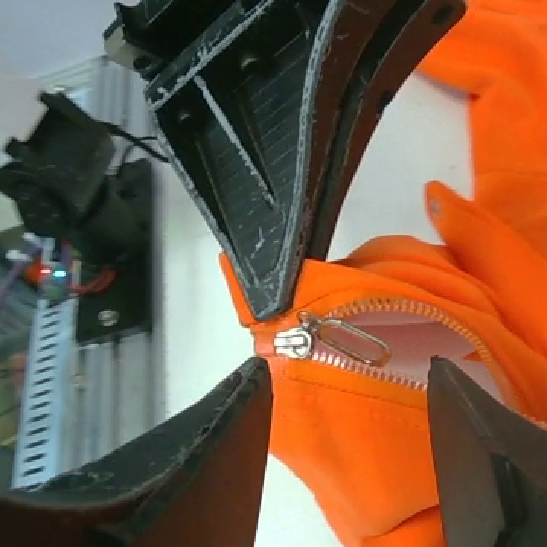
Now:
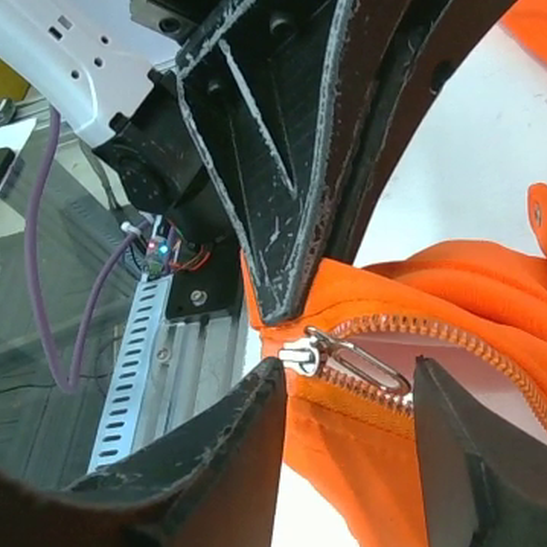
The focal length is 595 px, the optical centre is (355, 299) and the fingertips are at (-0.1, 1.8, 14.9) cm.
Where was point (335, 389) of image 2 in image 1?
[326, 367]
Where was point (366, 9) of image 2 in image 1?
[335, 53]
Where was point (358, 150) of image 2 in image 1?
[328, 166]
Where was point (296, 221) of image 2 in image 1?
[281, 229]
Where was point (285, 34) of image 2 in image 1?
[252, 70]
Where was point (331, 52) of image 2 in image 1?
[308, 88]
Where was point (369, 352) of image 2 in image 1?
[360, 328]
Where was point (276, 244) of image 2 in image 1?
[262, 250]
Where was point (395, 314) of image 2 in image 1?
[376, 298]
